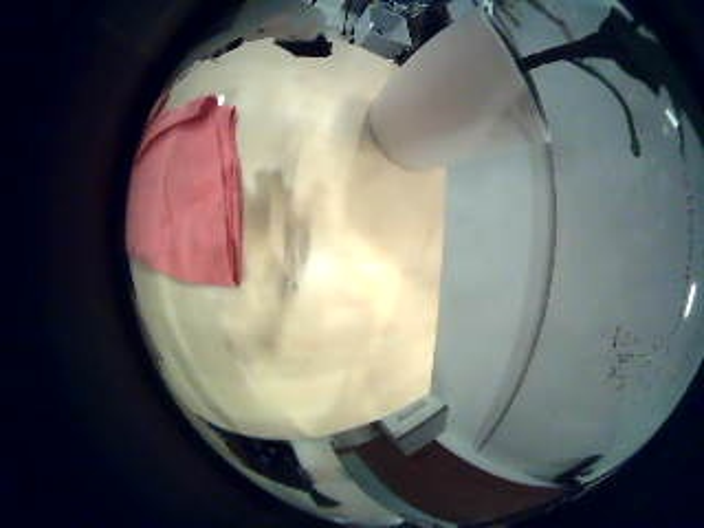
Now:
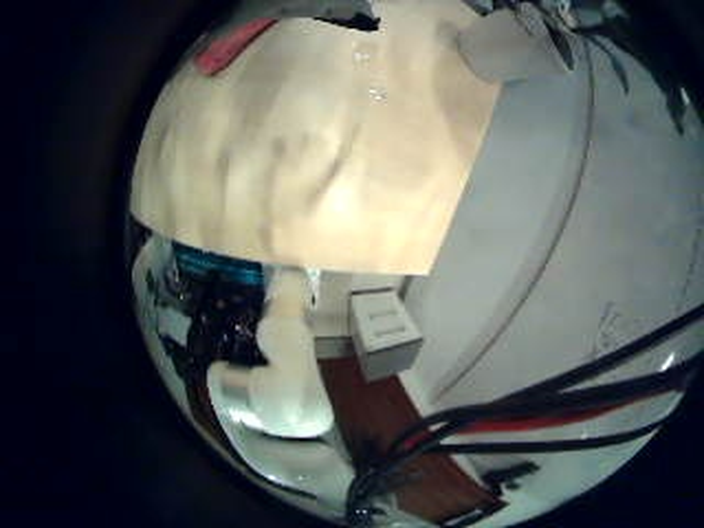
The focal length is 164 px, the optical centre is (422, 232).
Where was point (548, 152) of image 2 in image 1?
[513, 195]
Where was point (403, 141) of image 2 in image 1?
[346, 320]
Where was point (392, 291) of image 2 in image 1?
hidden
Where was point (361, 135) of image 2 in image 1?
[296, 338]
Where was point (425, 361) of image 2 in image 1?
[457, 421]
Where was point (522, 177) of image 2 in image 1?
[492, 229]
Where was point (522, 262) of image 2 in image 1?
[520, 318]
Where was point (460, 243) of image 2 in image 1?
[451, 310]
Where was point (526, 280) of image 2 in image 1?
[530, 333]
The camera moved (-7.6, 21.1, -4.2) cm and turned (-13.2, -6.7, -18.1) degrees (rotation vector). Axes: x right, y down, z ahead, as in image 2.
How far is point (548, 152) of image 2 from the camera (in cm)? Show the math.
Match in image 1: (513, 195)
Lens distortion: too large to triangulate
Estimated depth ~ 58.6 cm
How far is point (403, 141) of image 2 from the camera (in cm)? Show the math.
Match in image 1: (346, 320)
Lens distortion: too large to triangulate
Estimated depth ~ 28.7 cm
